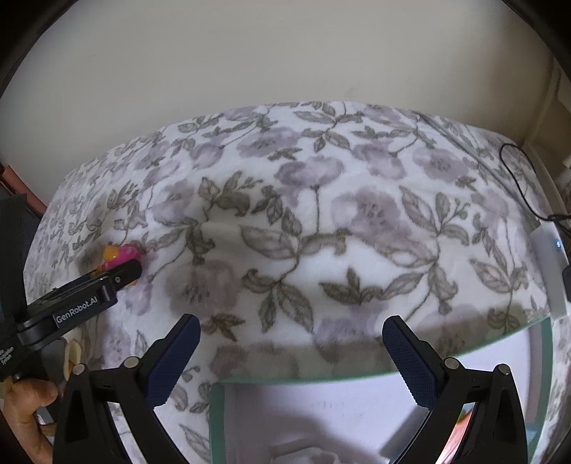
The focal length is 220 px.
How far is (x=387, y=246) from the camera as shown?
16.7 cm

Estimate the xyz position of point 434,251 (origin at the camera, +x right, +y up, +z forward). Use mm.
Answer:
(124, 0, 159)

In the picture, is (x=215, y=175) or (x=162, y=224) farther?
(x=215, y=175)

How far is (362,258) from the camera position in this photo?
166 mm

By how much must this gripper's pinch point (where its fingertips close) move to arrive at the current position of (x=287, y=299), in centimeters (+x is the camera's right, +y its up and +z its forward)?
(-0.3, 0.0, 3.4)

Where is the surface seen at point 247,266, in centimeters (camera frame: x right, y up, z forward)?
(-3.5, -1.2, 17.9)

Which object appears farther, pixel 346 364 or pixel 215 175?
pixel 215 175

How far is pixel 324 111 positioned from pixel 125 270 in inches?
12.05

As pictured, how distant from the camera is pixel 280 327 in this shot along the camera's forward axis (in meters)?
0.155

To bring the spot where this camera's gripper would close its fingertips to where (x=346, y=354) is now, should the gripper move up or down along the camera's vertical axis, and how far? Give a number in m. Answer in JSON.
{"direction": "down", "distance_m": 0.036}

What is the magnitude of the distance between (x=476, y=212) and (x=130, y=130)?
62.3 cm

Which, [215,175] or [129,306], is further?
[215,175]

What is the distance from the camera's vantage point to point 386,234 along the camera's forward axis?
0.564 feet

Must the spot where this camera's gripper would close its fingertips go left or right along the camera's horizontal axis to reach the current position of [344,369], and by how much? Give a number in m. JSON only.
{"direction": "right", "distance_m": 0.037}

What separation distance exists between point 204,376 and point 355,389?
0.380 ft

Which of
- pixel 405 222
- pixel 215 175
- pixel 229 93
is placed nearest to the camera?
pixel 405 222

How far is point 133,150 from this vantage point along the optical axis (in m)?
0.325

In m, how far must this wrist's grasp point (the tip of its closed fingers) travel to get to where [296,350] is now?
0.039

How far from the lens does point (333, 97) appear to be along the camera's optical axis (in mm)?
274

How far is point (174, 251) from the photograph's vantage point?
7.77 inches

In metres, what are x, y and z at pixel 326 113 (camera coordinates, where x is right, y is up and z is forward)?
(0.051, 0.192, 0.258)

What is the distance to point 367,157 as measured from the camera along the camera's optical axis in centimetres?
21.2

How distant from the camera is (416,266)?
0.514ft

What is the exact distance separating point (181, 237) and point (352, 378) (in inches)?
7.60

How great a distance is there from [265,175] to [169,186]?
13.0 cm

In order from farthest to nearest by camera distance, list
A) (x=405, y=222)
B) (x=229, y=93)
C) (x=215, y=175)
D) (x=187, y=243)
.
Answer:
(x=229, y=93) → (x=215, y=175) → (x=187, y=243) → (x=405, y=222)

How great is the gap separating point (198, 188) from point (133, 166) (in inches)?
7.71
